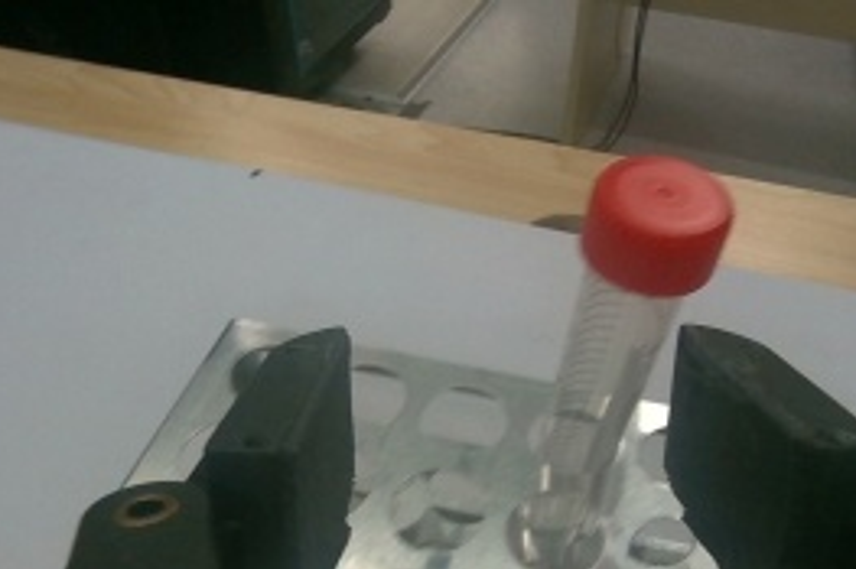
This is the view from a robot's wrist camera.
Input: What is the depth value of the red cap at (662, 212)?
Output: 10.0cm
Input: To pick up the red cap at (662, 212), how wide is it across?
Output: 2.0cm
